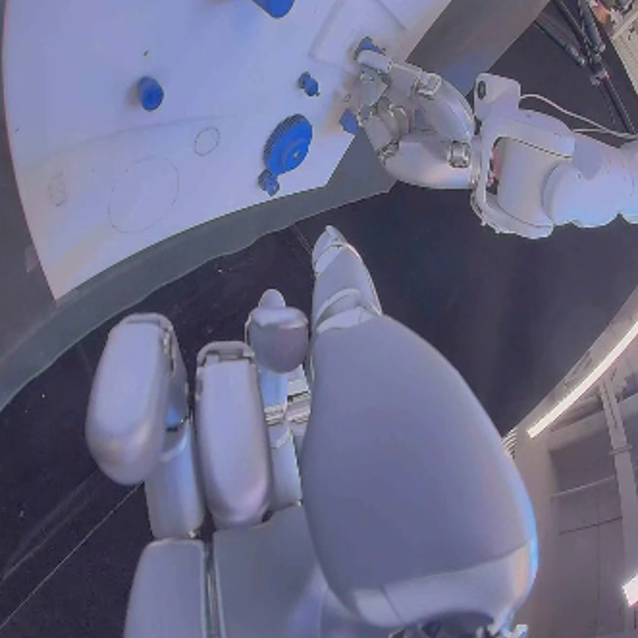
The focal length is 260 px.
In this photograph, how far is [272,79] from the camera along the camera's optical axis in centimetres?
18.7

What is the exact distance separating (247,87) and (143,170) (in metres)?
0.093

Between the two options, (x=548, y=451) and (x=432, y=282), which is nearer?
(x=432, y=282)

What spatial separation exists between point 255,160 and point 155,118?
136 mm

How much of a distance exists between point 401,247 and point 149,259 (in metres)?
0.933

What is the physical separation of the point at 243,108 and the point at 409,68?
0.490 ft

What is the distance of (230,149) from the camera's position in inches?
8.52

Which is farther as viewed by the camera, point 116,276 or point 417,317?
point 417,317

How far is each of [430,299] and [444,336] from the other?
0.138 metres

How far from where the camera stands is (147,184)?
17.1cm

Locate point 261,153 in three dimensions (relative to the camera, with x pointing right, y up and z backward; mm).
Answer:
(-62, 139, -252)

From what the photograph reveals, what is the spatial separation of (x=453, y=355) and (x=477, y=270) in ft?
0.979

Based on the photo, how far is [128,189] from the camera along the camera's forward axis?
16.0cm

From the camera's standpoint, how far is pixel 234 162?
0.234 metres

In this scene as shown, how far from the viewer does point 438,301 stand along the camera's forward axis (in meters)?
0.985

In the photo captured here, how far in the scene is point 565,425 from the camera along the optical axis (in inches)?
74.49

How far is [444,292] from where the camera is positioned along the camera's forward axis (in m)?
0.970

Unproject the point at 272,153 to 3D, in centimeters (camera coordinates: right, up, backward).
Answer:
(-4.9, 13.6, -24.8)

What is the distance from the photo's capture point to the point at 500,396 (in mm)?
941

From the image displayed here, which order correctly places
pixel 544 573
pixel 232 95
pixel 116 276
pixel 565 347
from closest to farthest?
pixel 232 95 → pixel 116 276 → pixel 565 347 → pixel 544 573

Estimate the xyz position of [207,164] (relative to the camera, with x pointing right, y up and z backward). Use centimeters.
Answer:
(-10.1, 11.0, -20.9)

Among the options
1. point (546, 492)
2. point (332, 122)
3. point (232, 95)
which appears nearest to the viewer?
point (232, 95)

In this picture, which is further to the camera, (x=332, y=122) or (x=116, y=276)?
(x=332, y=122)
